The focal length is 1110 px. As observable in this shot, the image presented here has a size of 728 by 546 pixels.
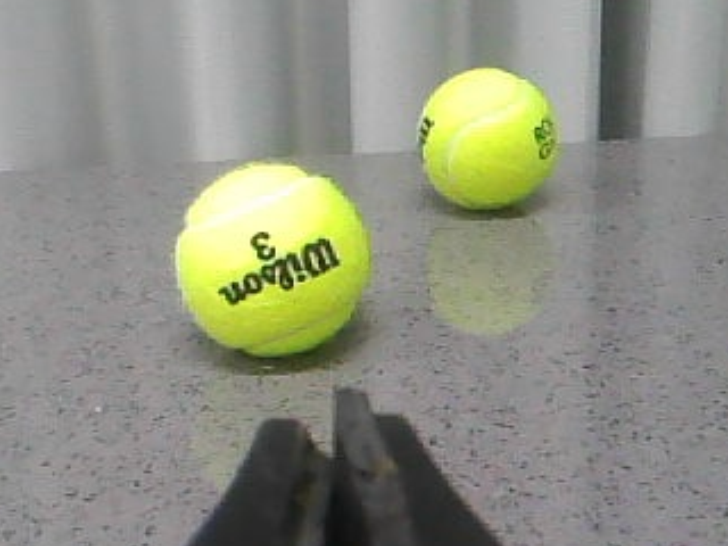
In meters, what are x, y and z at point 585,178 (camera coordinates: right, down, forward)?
(0.118, -0.051, 0.599)

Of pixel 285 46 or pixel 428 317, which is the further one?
pixel 285 46

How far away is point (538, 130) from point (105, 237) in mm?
214

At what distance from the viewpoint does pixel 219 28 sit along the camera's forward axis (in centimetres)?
63.6

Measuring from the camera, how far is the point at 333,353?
400 millimetres

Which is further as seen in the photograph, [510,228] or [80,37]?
[80,37]

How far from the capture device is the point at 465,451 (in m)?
0.332

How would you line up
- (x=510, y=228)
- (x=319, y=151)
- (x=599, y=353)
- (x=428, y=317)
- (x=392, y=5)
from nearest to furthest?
(x=599, y=353)
(x=428, y=317)
(x=510, y=228)
(x=392, y=5)
(x=319, y=151)

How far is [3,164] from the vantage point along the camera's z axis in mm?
662

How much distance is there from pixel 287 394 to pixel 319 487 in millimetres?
268

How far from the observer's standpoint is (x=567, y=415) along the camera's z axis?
351 millimetres

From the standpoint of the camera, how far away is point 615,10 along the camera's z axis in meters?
0.668

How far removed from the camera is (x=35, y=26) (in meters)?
0.645

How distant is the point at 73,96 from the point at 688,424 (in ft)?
1.478

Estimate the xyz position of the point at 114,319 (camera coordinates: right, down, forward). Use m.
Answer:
(-0.098, 0.018, 0.438)

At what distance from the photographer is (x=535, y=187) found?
0.543 metres

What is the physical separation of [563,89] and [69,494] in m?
0.434

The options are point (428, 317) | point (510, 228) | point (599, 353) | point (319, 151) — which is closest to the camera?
point (599, 353)

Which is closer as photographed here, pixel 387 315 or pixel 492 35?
pixel 387 315

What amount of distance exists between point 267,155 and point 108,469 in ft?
1.227

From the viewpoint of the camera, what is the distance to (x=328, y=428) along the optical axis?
347 mm

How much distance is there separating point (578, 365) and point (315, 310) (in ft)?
0.302

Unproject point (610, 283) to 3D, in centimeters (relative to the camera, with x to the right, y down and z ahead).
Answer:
(9.9, 0.4, 45.3)
